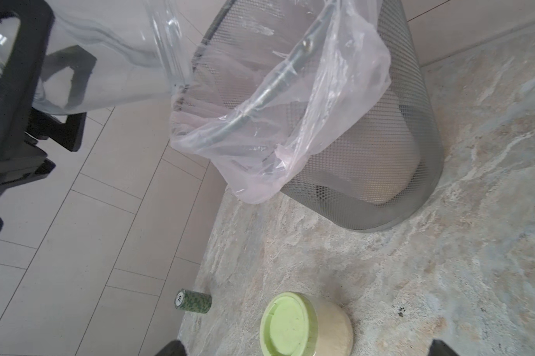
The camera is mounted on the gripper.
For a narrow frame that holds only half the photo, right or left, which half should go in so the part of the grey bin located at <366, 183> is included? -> Right.
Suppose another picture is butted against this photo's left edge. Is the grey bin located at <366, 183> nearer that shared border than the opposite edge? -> No.
